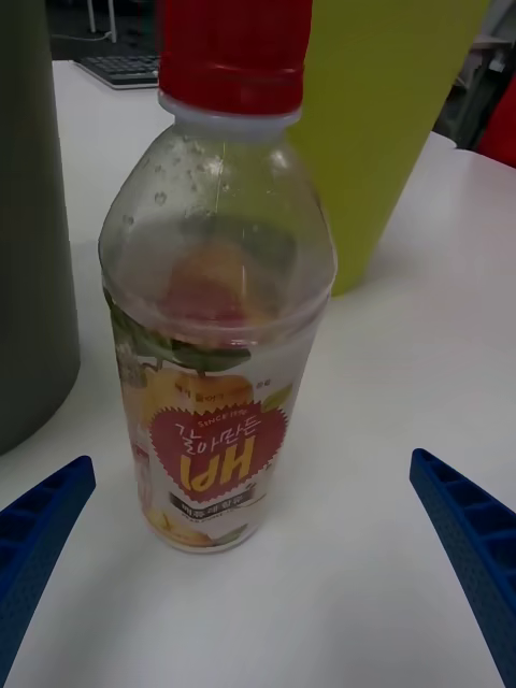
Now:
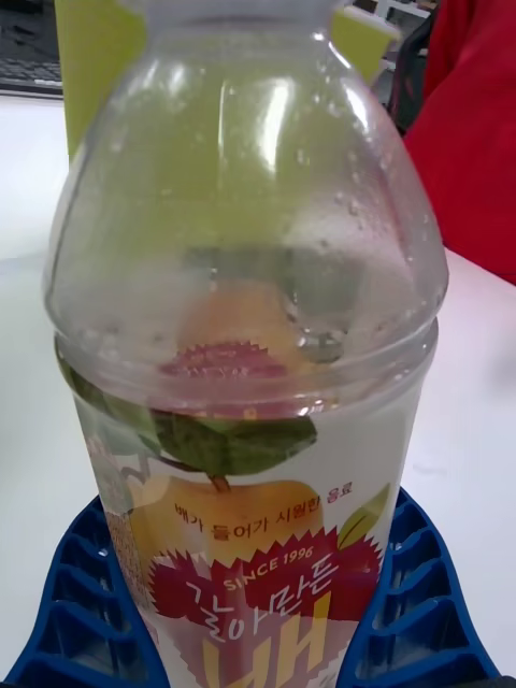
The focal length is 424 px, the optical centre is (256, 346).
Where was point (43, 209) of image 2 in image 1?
hidden
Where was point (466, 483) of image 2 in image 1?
out of view
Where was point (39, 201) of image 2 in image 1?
hidden
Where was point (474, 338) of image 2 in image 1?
out of view
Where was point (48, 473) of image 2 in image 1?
hidden
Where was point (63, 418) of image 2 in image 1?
hidden
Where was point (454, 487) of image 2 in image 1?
out of view
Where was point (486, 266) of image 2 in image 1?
out of view
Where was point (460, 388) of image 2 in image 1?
out of view
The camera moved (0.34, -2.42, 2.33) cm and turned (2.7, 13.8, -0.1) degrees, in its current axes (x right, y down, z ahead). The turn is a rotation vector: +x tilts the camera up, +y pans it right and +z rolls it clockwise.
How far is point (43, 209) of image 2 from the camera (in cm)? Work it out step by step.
Same point in image 1: hidden, so can't triangulate
Estimated depth ≈ 41.9 cm
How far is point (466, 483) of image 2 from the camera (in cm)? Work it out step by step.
Same point in image 1: out of view, so can't triangulate
Estimated depth ≈ 30.0 cm
